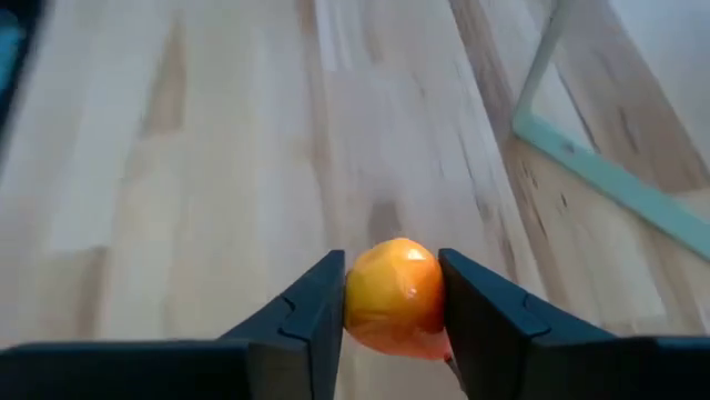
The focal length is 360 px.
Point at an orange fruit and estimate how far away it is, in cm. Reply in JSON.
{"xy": [395, 279], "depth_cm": 9.0}
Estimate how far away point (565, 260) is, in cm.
16.1
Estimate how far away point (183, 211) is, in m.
0.204
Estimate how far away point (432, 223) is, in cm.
17.8
